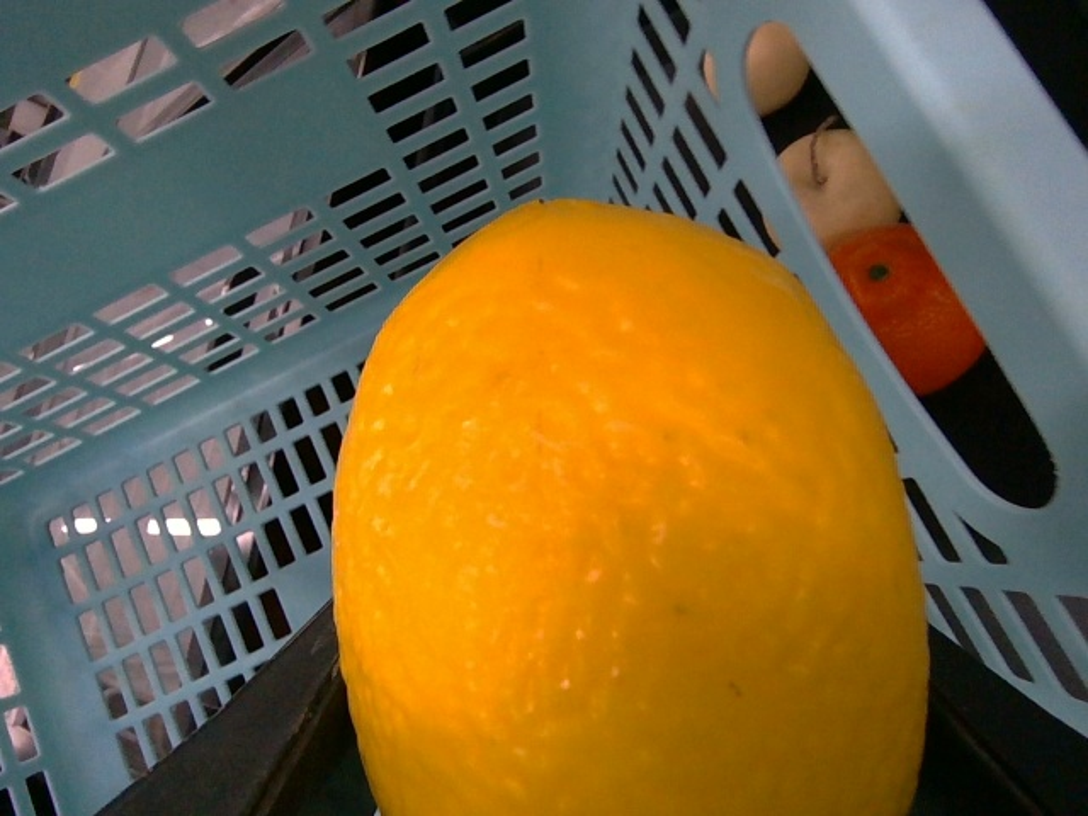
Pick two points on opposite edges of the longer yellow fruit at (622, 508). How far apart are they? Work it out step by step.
Real span ~ 5.6 cm
Opposite edges: (335, 508), (903, 508)
Apparent span = 903 - 335 = 568 px
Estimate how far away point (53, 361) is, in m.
0.24
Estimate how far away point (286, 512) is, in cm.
30.5
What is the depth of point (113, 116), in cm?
16.6
